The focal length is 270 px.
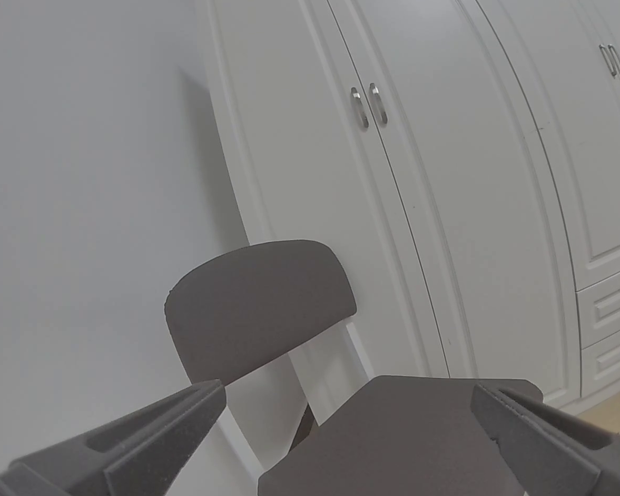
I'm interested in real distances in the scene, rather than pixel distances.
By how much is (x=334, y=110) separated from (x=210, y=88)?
1.213ft

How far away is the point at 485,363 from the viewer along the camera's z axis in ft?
1.930

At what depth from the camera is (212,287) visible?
44.3 centimetres

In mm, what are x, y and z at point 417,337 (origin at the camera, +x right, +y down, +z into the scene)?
(265, 226, 627)

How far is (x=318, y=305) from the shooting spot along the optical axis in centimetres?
55.0

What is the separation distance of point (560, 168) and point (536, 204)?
0.123 meters

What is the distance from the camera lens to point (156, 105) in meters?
0.788

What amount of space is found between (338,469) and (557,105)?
0.939 metres

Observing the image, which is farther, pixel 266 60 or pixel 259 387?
pixel 259 387

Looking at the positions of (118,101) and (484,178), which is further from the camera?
(118,101)

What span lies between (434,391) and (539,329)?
0.383 metres

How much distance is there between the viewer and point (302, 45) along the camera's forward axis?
0.632 meters

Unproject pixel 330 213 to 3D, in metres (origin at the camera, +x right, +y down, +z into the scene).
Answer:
(0.048, -0.083, 0.652)

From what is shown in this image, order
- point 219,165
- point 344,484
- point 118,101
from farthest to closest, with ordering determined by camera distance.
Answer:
point 219,165 → point 118,101 → point 344,484

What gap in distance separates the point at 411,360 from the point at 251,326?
42.9 centimetres

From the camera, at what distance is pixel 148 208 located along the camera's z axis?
674mm

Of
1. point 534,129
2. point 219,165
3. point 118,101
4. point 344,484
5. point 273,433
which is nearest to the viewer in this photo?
point 344,484

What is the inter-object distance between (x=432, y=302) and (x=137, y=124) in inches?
36.93

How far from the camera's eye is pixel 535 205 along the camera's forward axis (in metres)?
0.526

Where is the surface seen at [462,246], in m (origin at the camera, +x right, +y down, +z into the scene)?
(0.359, -0.004, 0.583)

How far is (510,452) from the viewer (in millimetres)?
55

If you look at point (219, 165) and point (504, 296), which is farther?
point (219, 165)

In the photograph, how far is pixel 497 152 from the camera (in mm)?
540
